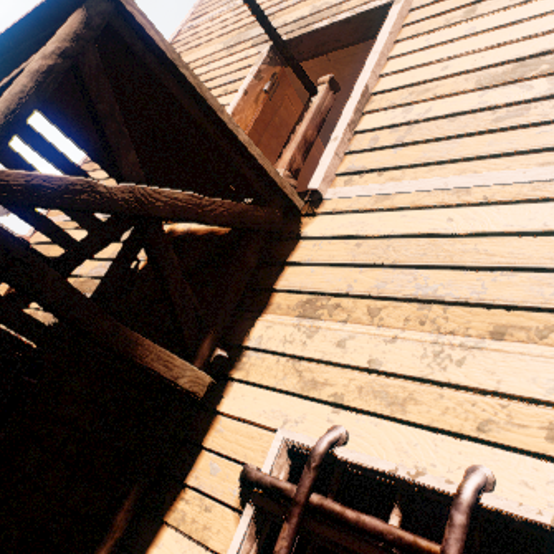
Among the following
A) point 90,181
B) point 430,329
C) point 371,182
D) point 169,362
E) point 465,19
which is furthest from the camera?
point 465,19

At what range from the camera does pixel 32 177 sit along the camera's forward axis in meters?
2.28

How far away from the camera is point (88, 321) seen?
8.43 ft

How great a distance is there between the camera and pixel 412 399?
2.57 metres

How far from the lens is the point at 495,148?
123 inches

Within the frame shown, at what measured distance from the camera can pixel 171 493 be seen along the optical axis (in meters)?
3.10

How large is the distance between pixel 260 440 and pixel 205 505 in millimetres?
442

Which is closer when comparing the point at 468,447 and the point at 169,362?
the point at 468,447

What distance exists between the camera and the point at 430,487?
90.6 inches

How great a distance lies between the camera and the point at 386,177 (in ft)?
11.6

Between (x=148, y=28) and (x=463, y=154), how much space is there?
6.54 feet

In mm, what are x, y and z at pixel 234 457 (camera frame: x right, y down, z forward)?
(-240, 974, 2972)

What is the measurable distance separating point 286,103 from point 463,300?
13.2ft

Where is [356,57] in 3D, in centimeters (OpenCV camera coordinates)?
(115, -323, 754)

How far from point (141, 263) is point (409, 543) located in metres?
3.41

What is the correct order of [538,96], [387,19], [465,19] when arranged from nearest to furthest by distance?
[538,96] → [465,19] → [387,19]

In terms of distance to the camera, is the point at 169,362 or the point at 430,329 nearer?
the point at 430,329

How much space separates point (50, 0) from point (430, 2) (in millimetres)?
3197

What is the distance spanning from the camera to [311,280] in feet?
11.2

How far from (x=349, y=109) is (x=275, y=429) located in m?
2.46

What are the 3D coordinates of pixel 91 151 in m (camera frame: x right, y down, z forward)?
(-1.50, -1.02, 4.17)

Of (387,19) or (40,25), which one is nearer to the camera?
(40,25)

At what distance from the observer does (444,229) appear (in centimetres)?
301
